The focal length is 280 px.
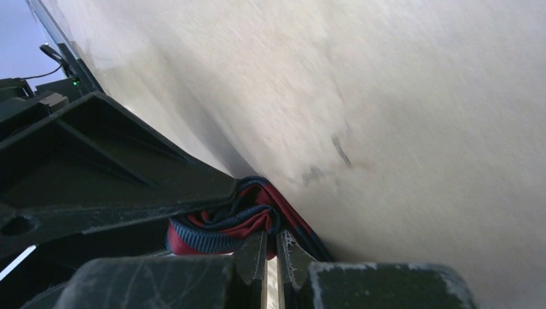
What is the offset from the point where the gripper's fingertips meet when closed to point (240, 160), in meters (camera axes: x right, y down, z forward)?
(-0.019, -0.035, 0.016)

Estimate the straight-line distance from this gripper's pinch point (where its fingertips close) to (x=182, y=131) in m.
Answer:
0.12

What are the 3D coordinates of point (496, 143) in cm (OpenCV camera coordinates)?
(4.8, -0.3, 6.0)

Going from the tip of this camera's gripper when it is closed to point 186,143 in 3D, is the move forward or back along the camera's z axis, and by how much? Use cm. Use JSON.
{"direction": "forward", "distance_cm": 7.7}

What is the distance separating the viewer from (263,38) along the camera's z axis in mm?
102

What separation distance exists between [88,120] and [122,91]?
221 mm

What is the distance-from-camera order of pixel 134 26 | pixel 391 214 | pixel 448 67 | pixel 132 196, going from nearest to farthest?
pixel 448 67, pixel 391 214, pixel 132 196, pixel 134 26

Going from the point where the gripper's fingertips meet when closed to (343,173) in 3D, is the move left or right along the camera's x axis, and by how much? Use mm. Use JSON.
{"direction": "right", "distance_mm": 26}

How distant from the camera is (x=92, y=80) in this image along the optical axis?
43.8cm

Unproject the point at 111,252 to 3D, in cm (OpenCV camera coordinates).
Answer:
(-8.5, 4.8, 14.2)

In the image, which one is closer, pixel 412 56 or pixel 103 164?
pixel 412 56

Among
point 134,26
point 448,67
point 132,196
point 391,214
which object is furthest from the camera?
point 134,26

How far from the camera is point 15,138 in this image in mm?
100

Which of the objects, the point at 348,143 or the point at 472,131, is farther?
the point at 348,143

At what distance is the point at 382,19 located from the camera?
6.7cm

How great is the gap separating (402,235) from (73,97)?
20.36 inches

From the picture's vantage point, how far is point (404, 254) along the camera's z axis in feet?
0.31

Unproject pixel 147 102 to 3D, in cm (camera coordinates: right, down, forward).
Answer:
(-12.0, -5.1, 25.7)

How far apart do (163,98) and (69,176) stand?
0.386 ft

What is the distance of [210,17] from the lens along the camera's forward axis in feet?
0.40

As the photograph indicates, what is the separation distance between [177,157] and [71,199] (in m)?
0.05

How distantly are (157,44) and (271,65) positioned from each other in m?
0.11

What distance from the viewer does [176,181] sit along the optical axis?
0.13 meters

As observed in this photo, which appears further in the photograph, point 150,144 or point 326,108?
point 150,144

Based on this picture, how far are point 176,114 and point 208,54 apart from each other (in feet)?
0.29

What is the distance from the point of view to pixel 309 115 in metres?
0.10

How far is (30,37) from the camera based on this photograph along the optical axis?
24.31 inches
